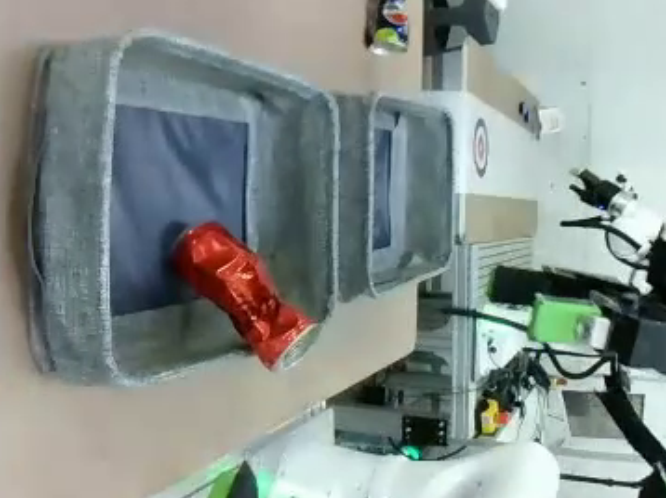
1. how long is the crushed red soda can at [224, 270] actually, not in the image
132 mm
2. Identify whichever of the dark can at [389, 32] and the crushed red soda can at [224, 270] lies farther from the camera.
the dark can
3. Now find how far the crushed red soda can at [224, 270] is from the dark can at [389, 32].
474 mm
